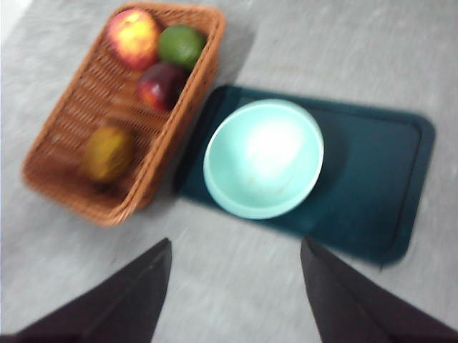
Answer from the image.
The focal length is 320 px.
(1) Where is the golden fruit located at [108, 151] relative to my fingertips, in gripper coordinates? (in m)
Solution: 0.154 m to the left, 0.049 m down, 0.271 m forward
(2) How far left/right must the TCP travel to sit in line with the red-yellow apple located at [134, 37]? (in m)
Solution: 0.134 m to the left
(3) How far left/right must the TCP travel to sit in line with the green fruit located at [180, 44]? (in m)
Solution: 0.069 m to the left
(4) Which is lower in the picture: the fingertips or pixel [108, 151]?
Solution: the fingertips
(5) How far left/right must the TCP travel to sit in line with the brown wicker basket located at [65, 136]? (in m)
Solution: 0.235 m to the left
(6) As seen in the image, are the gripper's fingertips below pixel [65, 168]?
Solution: yes
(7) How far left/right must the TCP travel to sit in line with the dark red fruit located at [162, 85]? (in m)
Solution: 0.088 m to the left
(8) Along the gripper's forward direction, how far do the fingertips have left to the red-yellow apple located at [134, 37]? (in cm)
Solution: 36.2 cm
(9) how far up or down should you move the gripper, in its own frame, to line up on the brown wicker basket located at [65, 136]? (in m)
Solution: 0.047 m down
